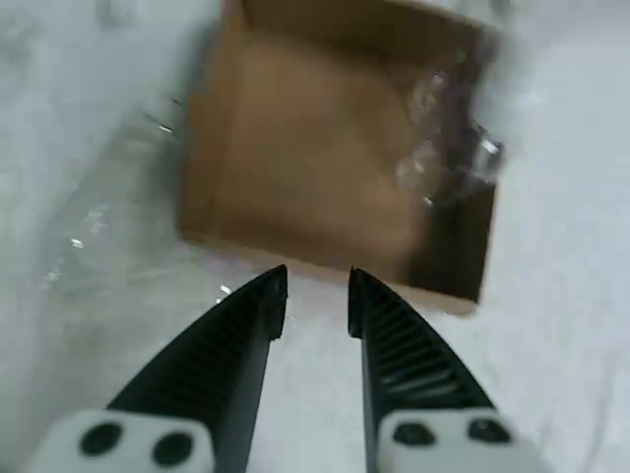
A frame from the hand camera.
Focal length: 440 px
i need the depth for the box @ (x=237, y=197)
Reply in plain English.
Close to 26.8 centimetres.
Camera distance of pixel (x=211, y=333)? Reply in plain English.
Somewhere near 10.9 centimetres.
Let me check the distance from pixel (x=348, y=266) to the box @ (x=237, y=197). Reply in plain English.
It's about 7.9 centimetres.
